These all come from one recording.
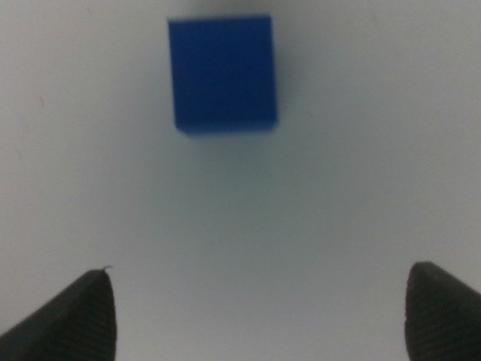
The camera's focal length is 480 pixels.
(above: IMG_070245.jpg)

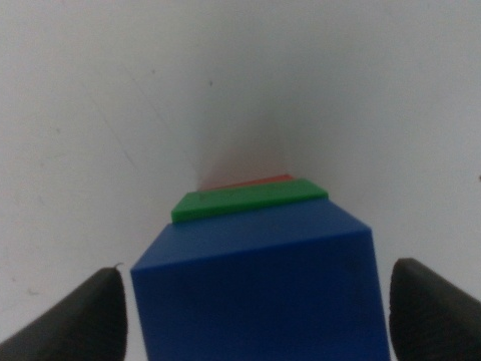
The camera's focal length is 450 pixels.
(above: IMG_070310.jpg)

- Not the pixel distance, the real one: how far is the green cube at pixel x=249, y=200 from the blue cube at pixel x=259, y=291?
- approx. 72 millimeters
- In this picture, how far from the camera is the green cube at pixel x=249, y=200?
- approx. 186 millimeters
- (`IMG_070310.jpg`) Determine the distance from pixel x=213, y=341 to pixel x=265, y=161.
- approx. 129 millimeters
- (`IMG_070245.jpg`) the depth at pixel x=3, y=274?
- approx. 285 millimeters
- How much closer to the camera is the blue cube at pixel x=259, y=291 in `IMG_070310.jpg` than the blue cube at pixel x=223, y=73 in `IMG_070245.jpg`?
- 110 millimeters
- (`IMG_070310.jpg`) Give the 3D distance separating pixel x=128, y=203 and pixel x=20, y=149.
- approx. 61 millimeters
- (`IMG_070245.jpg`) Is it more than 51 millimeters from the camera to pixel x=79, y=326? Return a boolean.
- true
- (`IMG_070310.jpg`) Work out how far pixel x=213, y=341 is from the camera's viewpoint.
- approx. 117 millimeters
